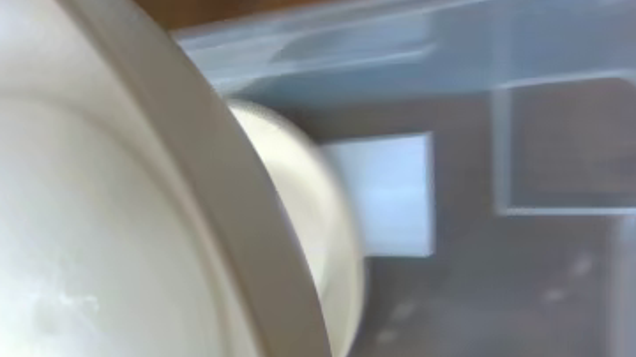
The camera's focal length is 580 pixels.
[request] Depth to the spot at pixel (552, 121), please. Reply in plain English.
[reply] Depth: 0.308 m.
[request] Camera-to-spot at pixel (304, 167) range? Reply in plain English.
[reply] I'd say 0.347 m.
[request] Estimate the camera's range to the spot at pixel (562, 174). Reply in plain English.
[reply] The spot at pixel (562, 174) sits about 0.306 m away.
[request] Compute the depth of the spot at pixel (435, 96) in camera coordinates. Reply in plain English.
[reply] About 0.339 m.
